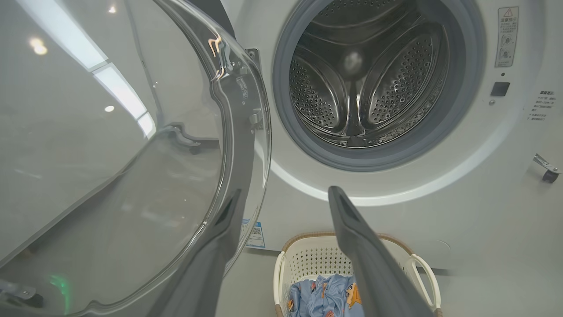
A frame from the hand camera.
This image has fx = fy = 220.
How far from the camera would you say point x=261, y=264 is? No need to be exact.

61 cm

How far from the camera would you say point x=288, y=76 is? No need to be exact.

38 cm

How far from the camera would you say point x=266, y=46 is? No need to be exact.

36 cm

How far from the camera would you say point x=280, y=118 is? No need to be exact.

43 cm

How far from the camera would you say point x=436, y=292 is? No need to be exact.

37 cm

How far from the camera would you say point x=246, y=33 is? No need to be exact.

35 cm

